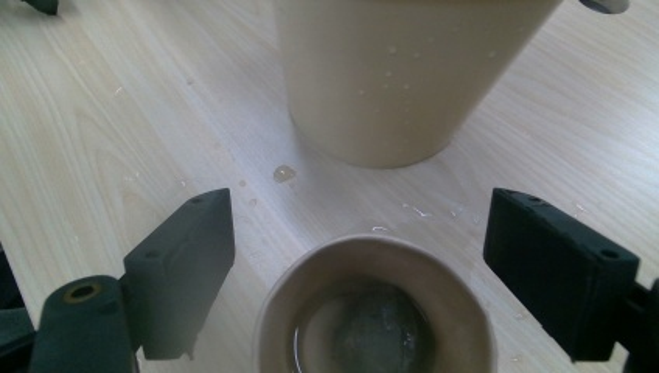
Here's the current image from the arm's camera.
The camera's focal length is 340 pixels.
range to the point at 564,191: 22.6 cm
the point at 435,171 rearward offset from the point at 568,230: 15.7 cm
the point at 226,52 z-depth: 27.9 cm
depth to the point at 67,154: 23.0 cm
